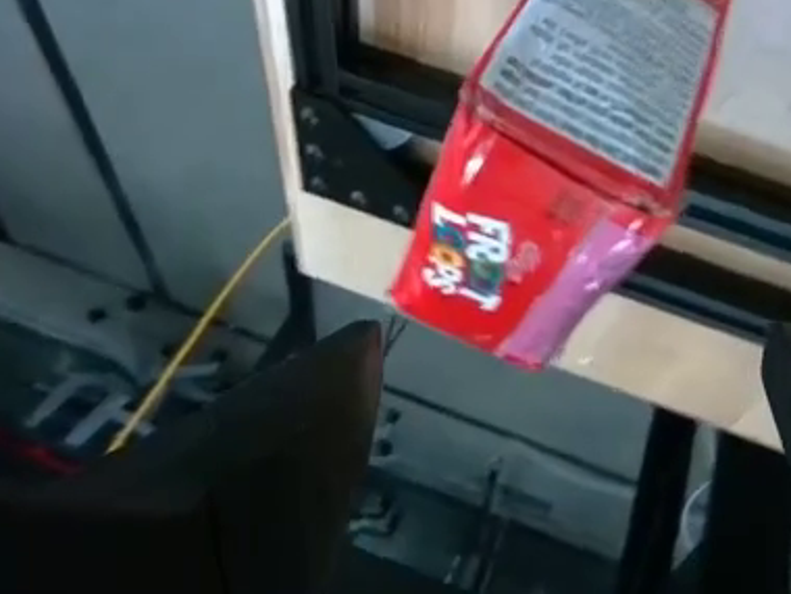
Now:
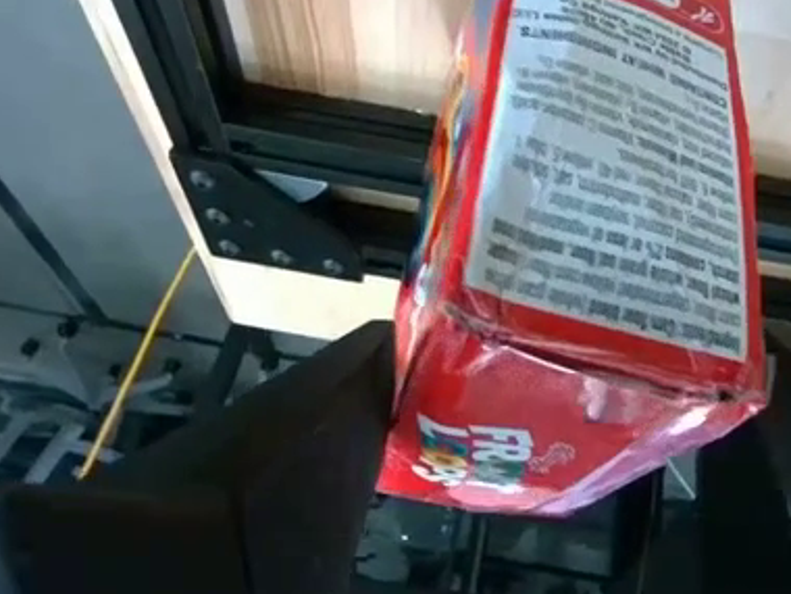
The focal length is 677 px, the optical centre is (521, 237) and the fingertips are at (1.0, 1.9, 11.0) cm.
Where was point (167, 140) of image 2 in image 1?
[289, 78]
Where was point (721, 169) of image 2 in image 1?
[685, 76]
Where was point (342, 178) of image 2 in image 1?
[424, 130]
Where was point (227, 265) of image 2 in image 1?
[312, 203]
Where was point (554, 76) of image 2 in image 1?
out of view
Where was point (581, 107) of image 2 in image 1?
[589, 12]
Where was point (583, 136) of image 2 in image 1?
[585, 27]
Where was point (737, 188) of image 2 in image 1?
[694, 93]
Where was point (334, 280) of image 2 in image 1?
[399, 227]
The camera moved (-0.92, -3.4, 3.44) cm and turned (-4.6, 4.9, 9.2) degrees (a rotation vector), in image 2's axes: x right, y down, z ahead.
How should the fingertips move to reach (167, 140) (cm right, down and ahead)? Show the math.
Match in image 1: (289, 78)
Lens distortion: small
Without the rotation = (289, 78) rotated by (4.6, -4.9, -9.2) degrees = (188, 59)
Shift in y = 59 - 140 = -81 px
Pixels from centre = 59 - 237 = -178 px
Depth = (focal length * move down - pixels from centre * move ahead) / shift = (677 * (-3.4) - (-178) * 3.44) / (-81) = (-2301.8 - (-612.32)) / (-81) = -1689.48 / (-81) = 20.9 cm
Right of the camera = (x - centre x) * depth / focal length = (167 - 521) * 20.9 / 677 = -10.9 cm
Down from the camera = (y - centre y) * depth / focal length = (140 - 237) * 20.9 / 677 = -3.0 cm
From the fingertips = (right, down, depth) - fingertips = (-10.9, -3.0, 20.9) - (1.0, 1.9, 11.0) = (-11.9, -4.9, 9.9) cm
Between the fingers? no
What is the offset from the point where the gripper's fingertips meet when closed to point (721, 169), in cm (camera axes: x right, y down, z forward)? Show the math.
Match in image 1: (685, 76)
Lens distortion: small
Without the rotation = (685, 76) rotated by (4.6, -4.9, -9.2) degrees = (596, 1)
Shift in y = 1 - 169 = -168 px
Pixels from centre = 1 - 237 = -236 px
Depth = (focal length * move down - pixels from centre * move ahead) / shift = (677 * (-3.4) - (-236) * 3.44) / (-168) = (-2301.8 - (-811.84)) / (-168) = -1489.96 / (-168) = 8.9 cm
Right of the camera = (x - centre x) * depth / focal length = (721 - 521) * 8.9 / 677 = 2.6 cm
Down from the camera = (y - centre y) * depth / focal length = (169 - 237) * 8.9 / 677 = -0.9 cm
From the fingertips = (right, down, depth) - fingertips = (2.6, -0.9, 8.9) - (1.0, 1.9, 11.0) = (1.6, -2.8, -2.1) cm
Between the fingers? no
